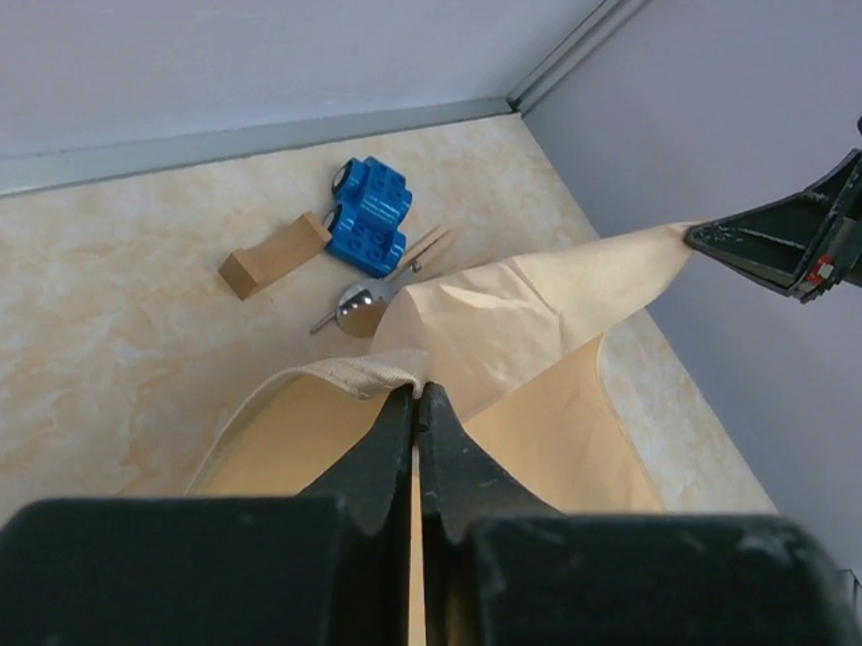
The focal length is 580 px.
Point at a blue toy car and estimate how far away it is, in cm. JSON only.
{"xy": [369, 216], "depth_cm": 42.8}
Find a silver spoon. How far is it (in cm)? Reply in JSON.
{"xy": [356, 299], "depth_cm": 42.2}
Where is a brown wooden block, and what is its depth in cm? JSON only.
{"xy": [272, 256], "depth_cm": 38.2}
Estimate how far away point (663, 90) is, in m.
0.67
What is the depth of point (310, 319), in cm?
39.5
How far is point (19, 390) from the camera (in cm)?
27.5
